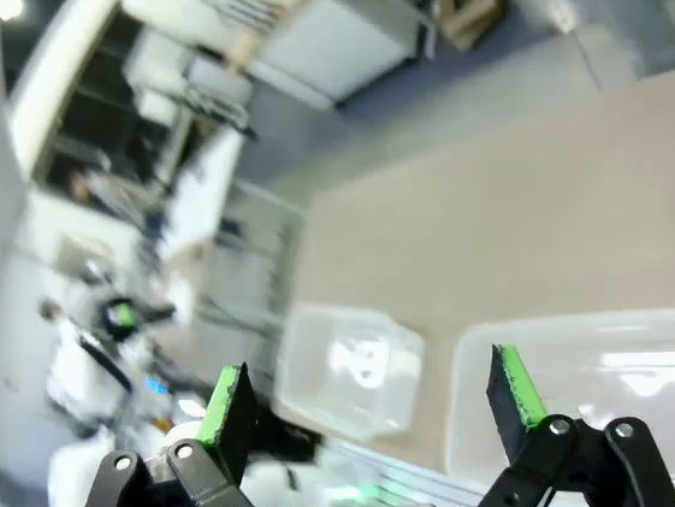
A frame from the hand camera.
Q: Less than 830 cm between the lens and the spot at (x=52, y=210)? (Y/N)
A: Y
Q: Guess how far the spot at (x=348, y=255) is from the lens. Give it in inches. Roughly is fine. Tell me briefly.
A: From the viewpoint of this photo, the spot at (x=348, y=255) is 39 in away.
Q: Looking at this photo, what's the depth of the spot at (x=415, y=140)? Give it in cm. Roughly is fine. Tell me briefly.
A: The spot at (x=415, y=140) is at a depth of 225 cm.
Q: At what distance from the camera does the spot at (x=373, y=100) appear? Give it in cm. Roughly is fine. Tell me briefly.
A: The camera sees the spot at (x=373, y=100) at a depth of 275 cm.
